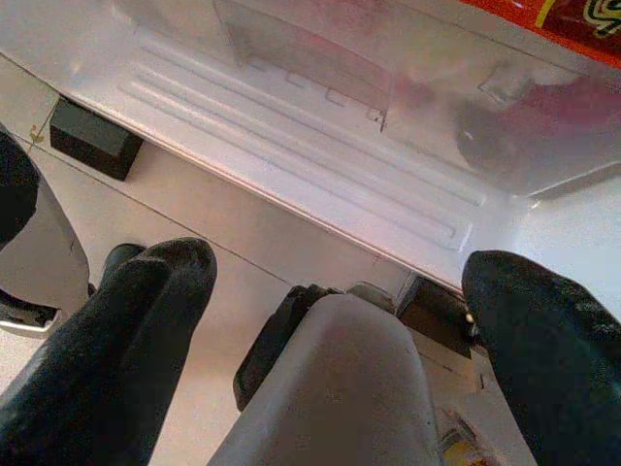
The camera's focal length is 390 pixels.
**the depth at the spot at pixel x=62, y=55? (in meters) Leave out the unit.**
0.435

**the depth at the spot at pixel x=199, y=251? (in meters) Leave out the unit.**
0.095

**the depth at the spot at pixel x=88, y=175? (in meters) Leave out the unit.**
0.578

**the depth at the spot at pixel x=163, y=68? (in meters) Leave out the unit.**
0.422

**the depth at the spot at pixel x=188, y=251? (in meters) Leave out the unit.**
0.088

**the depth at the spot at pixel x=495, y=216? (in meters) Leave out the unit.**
0.378

